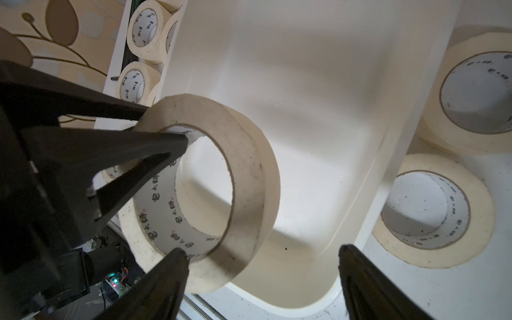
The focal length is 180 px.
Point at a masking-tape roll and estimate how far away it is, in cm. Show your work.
Pixel: (440, 248)
Edge pixels: (418, 266), (461, 166)
Size in pixels = √((461 - 418)² + (266 - 166)²) = 109 px
True size ≈ 11.2 cm
Distance = focal length × true size / size in pixels = 180 × 11.2 / 109 = 18.5 cm
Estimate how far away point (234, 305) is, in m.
0.313
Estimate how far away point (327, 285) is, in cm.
19.4
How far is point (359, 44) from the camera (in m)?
0.258
